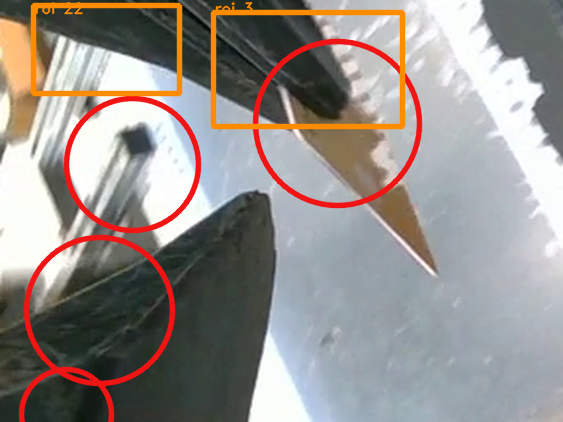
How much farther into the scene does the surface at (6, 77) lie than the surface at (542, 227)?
2624 mm.
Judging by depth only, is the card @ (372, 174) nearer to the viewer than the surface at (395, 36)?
Yes.
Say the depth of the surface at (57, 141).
931 mm.
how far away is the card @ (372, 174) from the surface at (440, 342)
346 mm.
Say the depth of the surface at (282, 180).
593 mm.
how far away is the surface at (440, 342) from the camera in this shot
497 mm.
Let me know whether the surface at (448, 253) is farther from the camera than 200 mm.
Yes.
